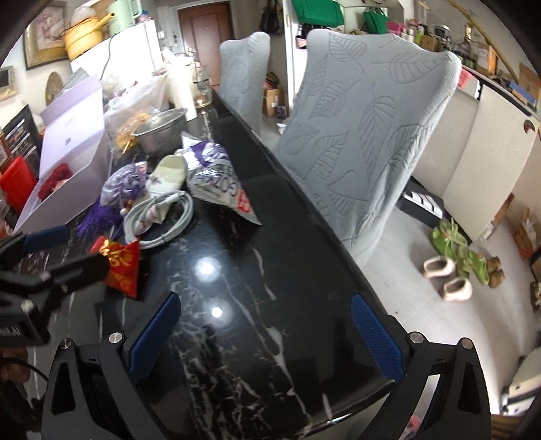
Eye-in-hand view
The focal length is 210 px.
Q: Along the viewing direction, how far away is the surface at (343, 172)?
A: Around 0.399 metres
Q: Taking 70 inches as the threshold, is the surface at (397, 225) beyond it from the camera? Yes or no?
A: No
